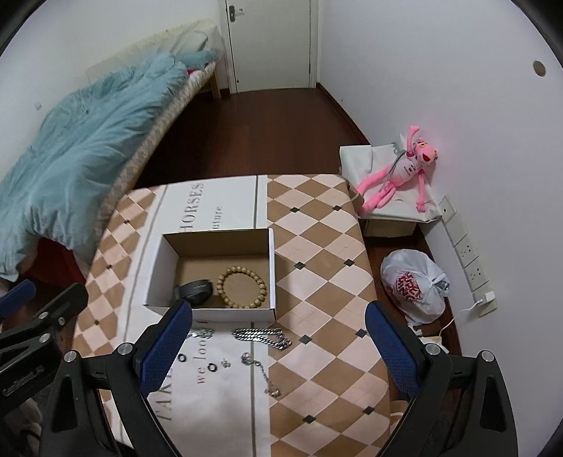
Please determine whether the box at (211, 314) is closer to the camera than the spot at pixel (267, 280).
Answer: Yes
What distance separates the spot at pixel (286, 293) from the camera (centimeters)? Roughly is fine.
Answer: 33
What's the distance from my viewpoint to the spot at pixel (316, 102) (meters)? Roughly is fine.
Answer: 1.85
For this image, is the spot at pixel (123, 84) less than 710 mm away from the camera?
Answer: No
